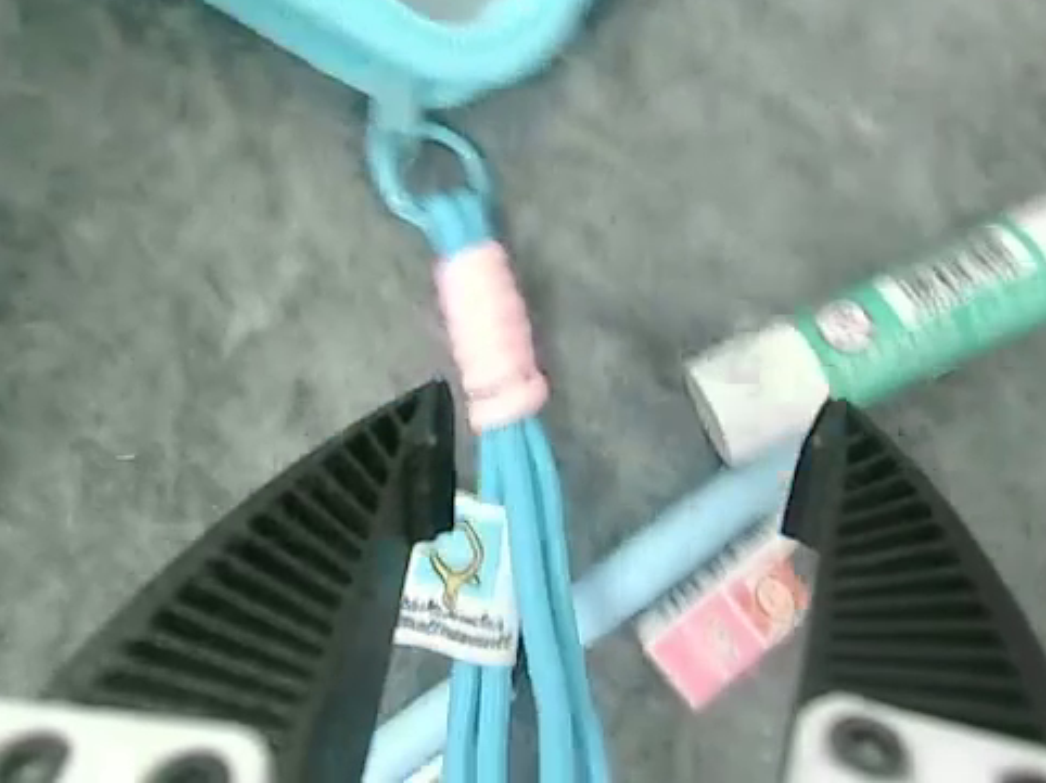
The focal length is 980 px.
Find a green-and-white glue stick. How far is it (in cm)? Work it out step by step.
Location: (1034, 267)
Endpoints: (880, 276), (927, 379)
Size in the image = √((927 - 880)² + (379 - 276)²) = 113 px
Physical size ≈ 2.1 cm
Depth = focal length · physical size / size in the image = 980 · 2.1 / 113 = 18.2 cm
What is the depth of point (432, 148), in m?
0.193
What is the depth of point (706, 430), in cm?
19.6
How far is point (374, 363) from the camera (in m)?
0.193
